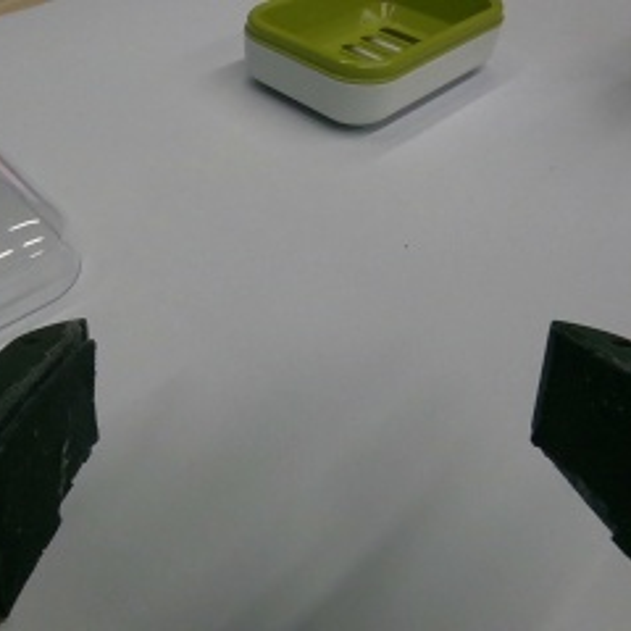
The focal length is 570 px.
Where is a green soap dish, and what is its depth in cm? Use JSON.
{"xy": [374, 74], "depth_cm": 26.8}
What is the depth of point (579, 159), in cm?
28.2
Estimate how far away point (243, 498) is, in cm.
16.8
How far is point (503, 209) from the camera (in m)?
0.255
